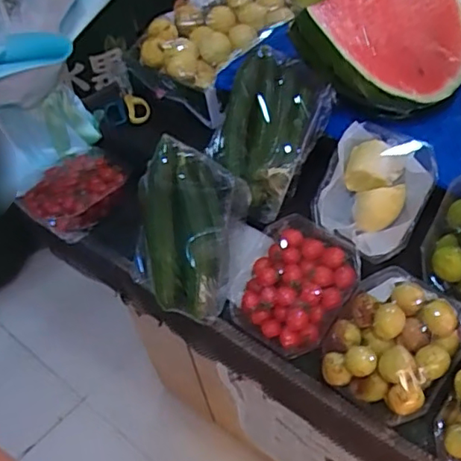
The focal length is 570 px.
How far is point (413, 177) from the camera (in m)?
0.692
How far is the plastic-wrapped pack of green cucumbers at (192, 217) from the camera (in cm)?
74.2
